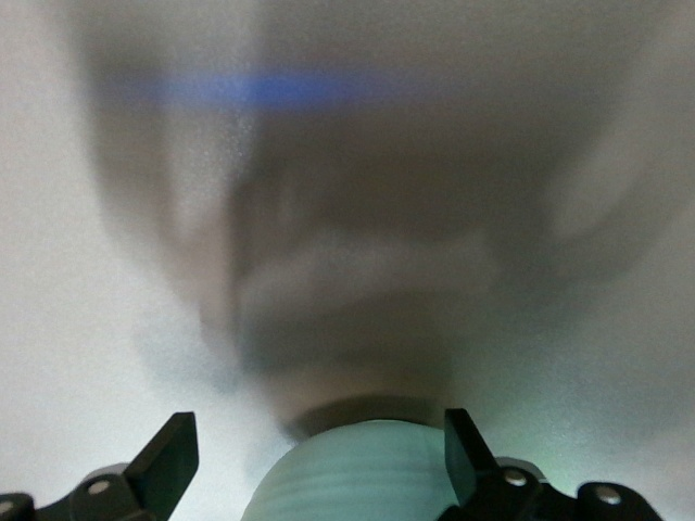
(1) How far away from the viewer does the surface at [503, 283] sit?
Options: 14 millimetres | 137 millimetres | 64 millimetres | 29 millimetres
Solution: 137 millimetres
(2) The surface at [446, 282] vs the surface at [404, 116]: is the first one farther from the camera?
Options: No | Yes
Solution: Yes
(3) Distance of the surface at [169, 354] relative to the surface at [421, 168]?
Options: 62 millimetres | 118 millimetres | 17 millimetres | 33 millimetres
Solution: 118 millimetres
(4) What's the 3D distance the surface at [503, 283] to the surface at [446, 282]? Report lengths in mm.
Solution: 19 millimetres
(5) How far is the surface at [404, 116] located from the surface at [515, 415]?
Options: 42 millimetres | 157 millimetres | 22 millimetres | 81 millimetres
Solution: 157 millimetres
